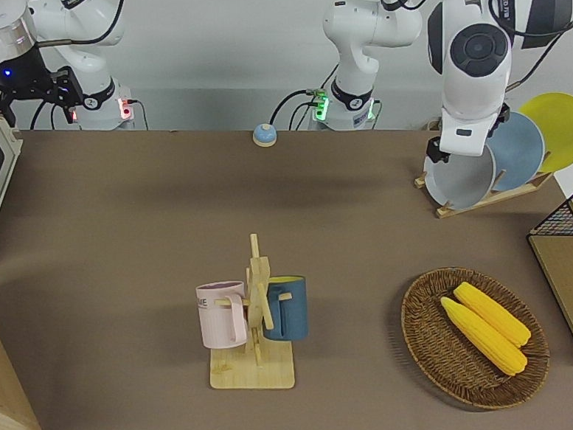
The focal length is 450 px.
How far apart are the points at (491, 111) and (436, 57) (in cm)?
11.8
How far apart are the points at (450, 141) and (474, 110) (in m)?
0.062
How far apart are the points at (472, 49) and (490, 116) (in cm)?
14.5
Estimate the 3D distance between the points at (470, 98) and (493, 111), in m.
0.075
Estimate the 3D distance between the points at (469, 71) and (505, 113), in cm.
26.6
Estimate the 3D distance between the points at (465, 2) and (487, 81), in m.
0.134
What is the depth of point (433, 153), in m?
0.848
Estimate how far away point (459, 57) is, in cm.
61.1
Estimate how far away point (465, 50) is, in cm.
60.7
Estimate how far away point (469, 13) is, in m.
0.636
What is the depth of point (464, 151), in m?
0.725
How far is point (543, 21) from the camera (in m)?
0.621
